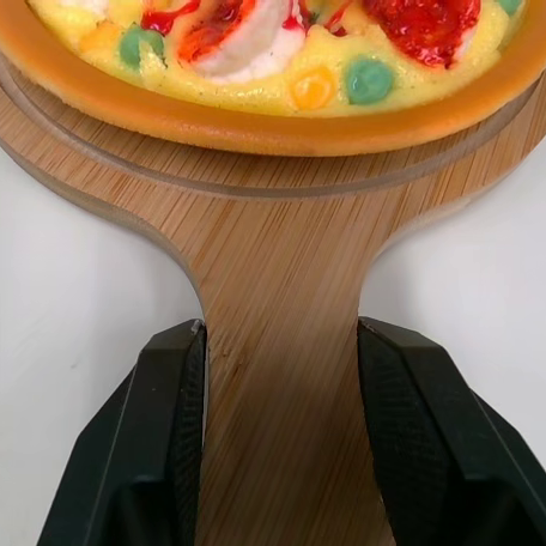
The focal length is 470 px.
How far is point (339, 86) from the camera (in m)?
0.10
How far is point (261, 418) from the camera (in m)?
0.09
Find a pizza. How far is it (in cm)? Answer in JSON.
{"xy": [260, 56], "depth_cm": 9.7}
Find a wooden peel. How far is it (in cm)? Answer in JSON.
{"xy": [275, 238], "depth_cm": 10.3}
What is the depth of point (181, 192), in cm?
10.6
